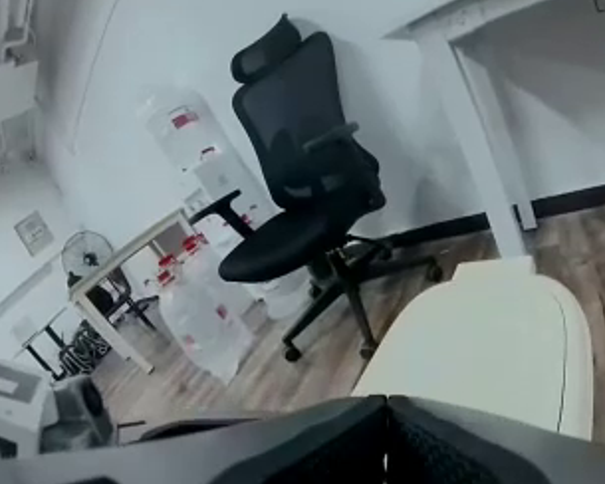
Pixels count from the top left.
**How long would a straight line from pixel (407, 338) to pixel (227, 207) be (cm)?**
96.0 cm

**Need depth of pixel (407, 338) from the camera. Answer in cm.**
31.0 cm

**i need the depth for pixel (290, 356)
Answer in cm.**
108.1 cm

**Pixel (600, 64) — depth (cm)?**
53.0 cm

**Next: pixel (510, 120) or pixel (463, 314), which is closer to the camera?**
pixel (463, 314)

